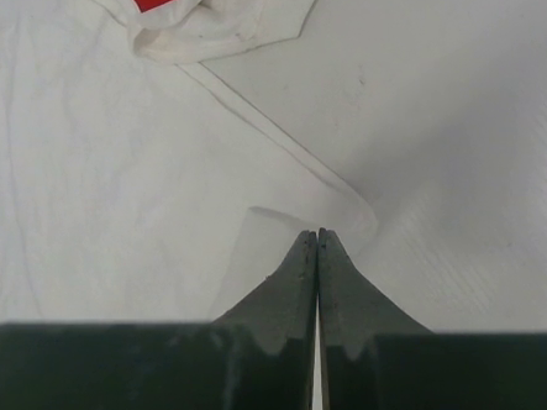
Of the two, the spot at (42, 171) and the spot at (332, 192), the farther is the spot at (42, 171).
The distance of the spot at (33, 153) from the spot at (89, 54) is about 10 centimeters.
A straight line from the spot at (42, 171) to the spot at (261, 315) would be 36 centimeters long.
